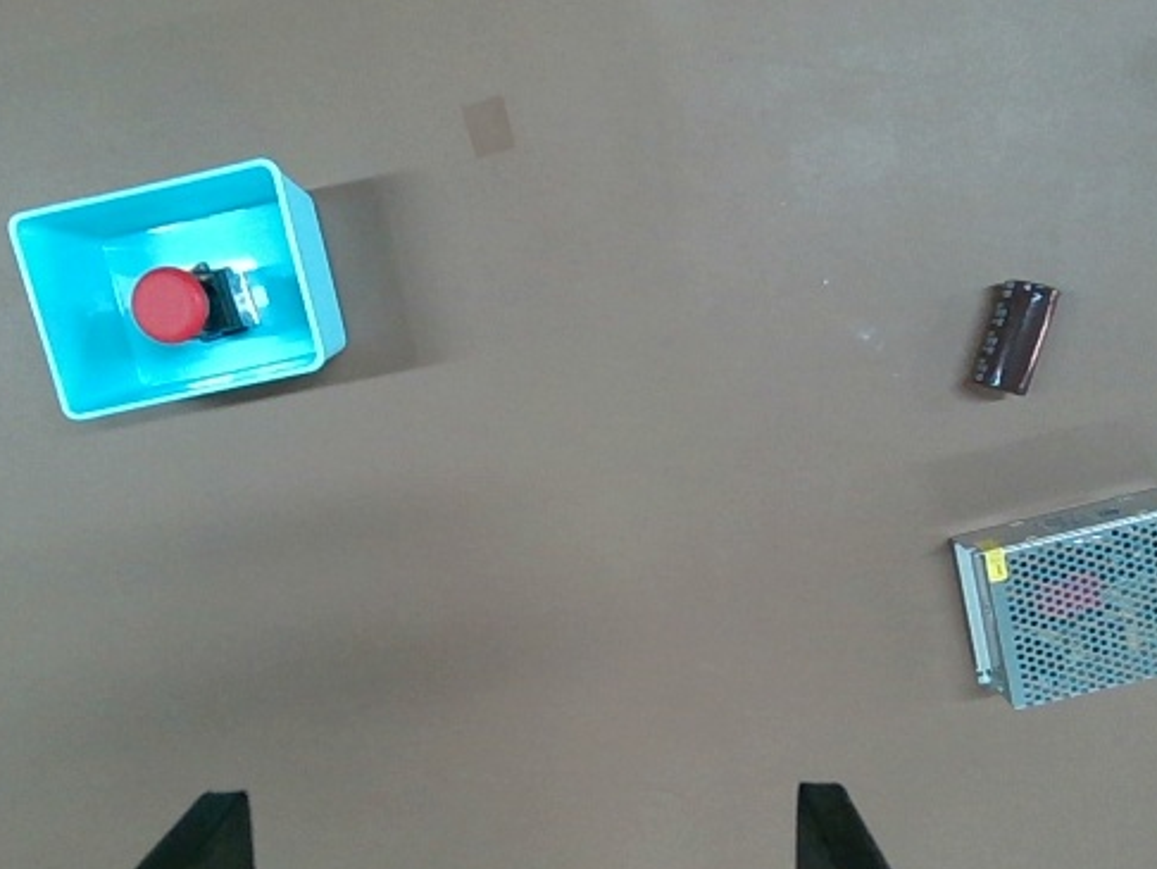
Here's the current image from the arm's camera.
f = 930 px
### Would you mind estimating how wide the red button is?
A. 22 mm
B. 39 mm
B

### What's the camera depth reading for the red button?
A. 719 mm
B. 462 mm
B

